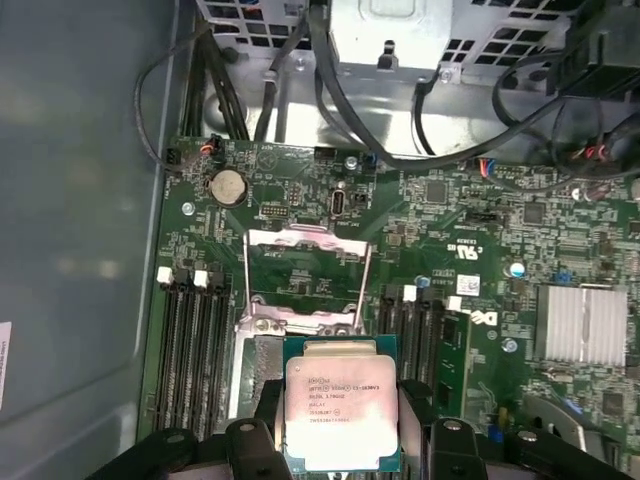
The picture puts the motherboard at [470, 200] at a depth of 9.2 inches.
In this photo, of the coin battery at [228, 184] and the cpu at [340, 401], the more distant one is the coin battery.
From the viewpoint of this photo, the cover at [301, 237] is 9.2 inches away.
Relative to the camera, the finned heatsink at [575, 320] sits at a depth of 8.6 inches.
The real width of the coin battery at [228, 184] is roughly 0.8 inches.
The distance of the motherboard at [470, 200] from the finned heatsink at [575, 320] is about 3.5 inches.
